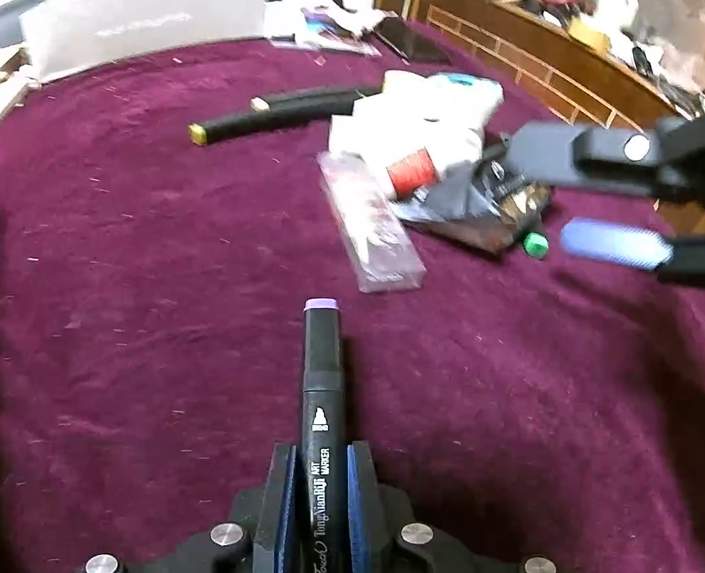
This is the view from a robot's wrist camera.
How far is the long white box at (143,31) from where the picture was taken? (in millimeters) Depth: 362 millimeters.
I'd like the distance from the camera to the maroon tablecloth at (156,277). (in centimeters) About 18.2 centimeters.
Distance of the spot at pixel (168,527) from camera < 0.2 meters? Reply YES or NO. YES
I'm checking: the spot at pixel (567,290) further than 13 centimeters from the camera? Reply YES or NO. YES
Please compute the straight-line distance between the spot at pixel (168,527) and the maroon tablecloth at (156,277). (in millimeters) Best guess: 117 millimeters.
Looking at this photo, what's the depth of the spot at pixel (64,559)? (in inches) Estimated at 3.6 inches.
